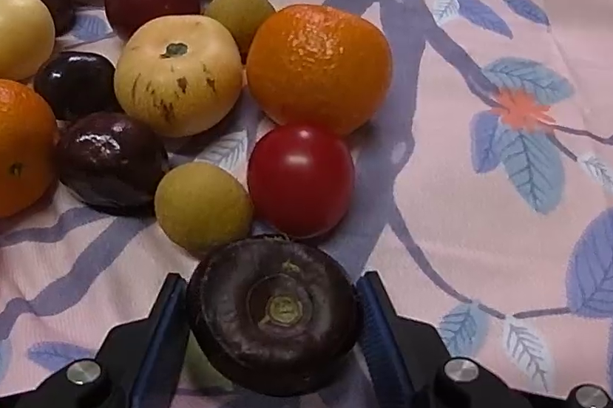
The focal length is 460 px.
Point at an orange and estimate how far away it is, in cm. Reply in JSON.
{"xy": [317, 63], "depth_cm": 12.9}
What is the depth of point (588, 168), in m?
0.139
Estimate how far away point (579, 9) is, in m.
0.193
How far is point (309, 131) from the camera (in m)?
0.125
